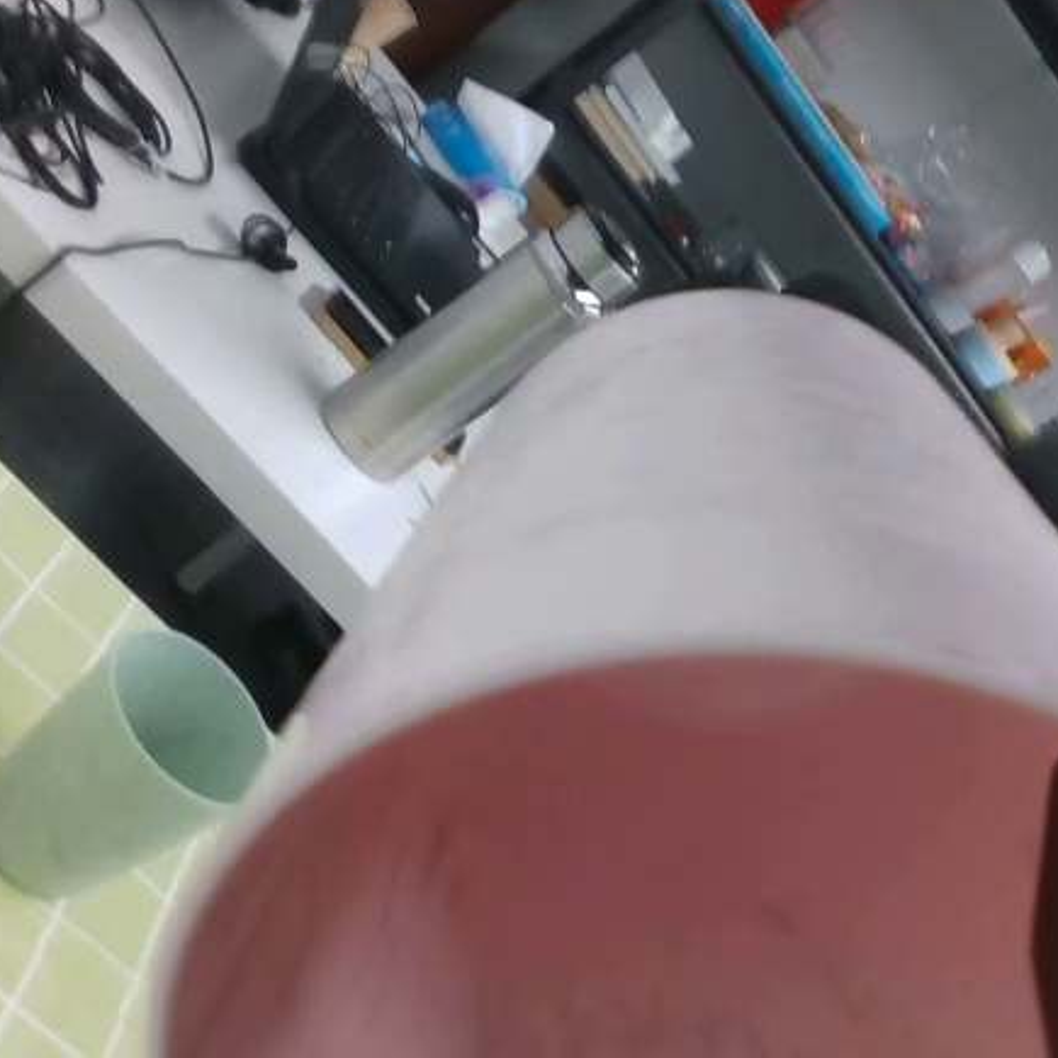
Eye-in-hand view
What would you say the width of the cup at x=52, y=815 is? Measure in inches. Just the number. 2.7
